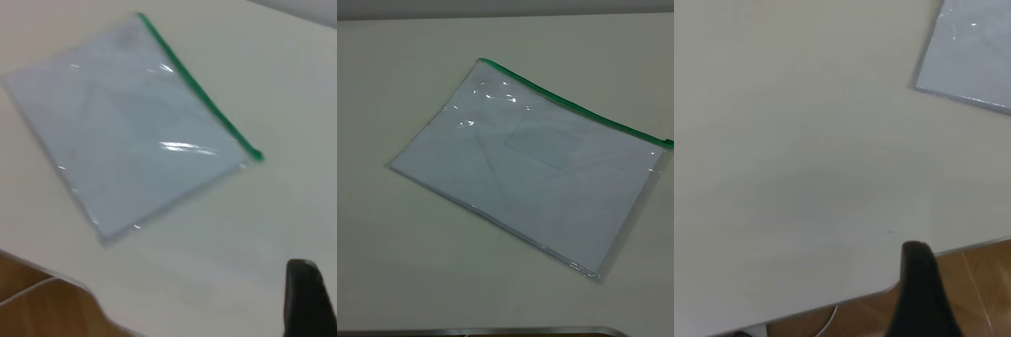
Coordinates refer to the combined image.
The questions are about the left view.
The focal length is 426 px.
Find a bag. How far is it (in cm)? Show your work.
Location: (124, 119)
Edges: (55, 166), (195, 81)
Apparent size = √((195 − 55)² + (166 − 81)²) = 164 px
Real size ≈ 21.9 cm
Depth = focal length × real size ÷ apparent size = 426 × 21.9 ÷ 164 = 56.9 cm
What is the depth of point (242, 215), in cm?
48.6
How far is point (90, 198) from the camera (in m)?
0.481
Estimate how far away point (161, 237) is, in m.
0.462
